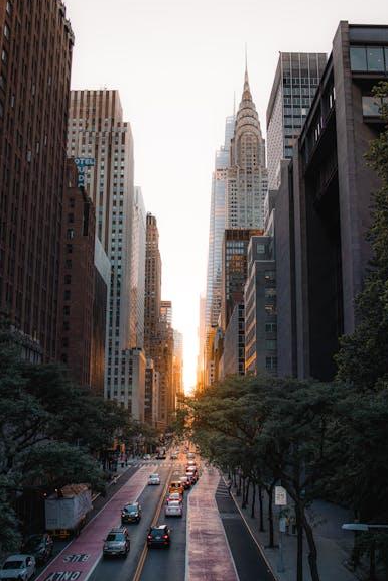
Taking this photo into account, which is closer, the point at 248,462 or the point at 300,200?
the point at 248,462

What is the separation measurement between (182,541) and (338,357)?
746 inches

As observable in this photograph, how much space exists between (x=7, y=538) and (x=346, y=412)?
13132mm

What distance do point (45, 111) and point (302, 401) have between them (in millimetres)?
65097

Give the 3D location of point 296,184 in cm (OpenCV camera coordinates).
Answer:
(1210, -1246, 7126)

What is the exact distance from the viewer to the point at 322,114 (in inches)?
2313

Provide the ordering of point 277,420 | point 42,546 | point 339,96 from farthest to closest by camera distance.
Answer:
1. point 339,96
2. point 42,546
3. point 277,420

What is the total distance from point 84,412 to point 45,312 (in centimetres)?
3379

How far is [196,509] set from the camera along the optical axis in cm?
5953

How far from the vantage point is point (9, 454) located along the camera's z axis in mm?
28559

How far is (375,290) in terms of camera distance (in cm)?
2957

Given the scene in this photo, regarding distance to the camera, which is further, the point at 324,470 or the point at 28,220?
the point at 28,220

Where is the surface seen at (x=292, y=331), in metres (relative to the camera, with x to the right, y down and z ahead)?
(12.18, 5.10, 74.44)

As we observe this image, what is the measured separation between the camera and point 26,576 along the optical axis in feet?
98.8

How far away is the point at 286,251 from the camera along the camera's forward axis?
79368 millimetres

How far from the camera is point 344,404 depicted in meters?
23.5

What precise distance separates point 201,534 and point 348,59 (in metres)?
39.9

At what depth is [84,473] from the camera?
29.3 meters

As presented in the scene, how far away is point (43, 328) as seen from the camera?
7700 centimetres

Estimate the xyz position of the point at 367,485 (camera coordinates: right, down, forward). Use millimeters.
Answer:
(7392, 8340, 25706)

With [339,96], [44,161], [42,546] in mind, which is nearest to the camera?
[42,546]

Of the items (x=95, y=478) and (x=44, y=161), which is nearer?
(x=95, y=478)

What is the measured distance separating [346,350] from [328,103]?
110 ft
